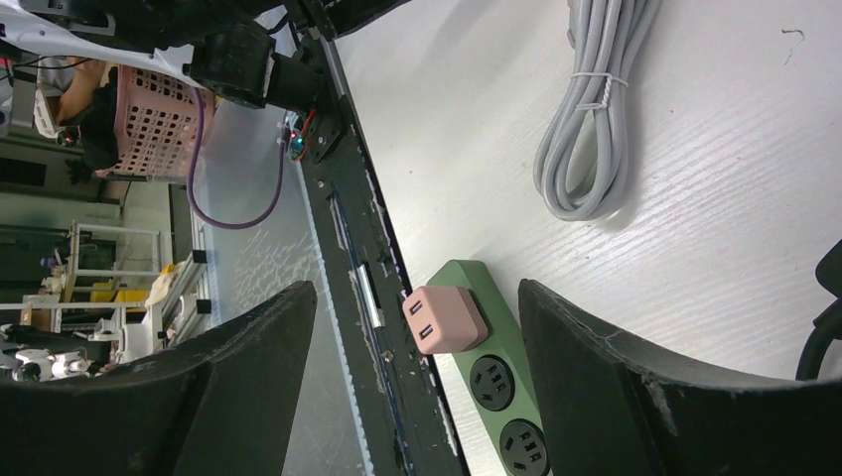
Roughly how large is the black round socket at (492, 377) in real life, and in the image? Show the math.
True size ≈ 3.6 cm
Endpoints: (492, 355), (492, 411)
Size in the image = 411 - 355 = 56 px
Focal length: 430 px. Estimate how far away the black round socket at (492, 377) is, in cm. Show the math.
Depth = focal length * true size / size in the image = 430 * 3.6 / 56 = 27.6 cm
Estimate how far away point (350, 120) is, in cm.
49.9
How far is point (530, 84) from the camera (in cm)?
32.1
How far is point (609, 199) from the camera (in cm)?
25.2
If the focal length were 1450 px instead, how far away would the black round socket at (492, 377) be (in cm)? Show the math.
Depth = focal length * true size / size in the image = 1450 * 3.6 / 56 = 93.2 cm
